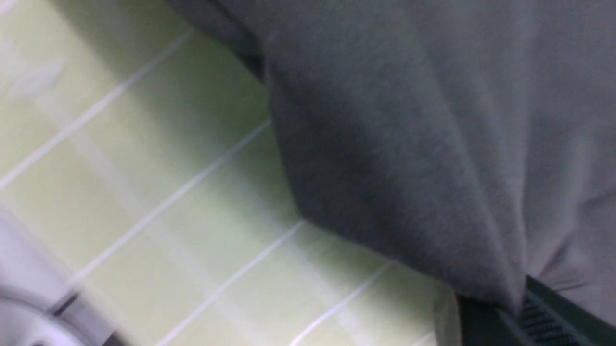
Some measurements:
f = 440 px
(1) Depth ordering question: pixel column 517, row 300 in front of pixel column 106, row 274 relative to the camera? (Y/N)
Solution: Y
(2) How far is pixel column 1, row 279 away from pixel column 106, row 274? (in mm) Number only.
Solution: 44
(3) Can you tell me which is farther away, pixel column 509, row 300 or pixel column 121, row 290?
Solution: pixel column 121, row 290
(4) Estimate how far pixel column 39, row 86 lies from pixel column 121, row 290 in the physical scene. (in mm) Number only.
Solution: 98
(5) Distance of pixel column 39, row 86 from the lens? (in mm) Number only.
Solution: 184
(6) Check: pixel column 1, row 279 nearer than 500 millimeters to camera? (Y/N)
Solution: Y
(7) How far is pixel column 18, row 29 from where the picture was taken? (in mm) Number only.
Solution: 178
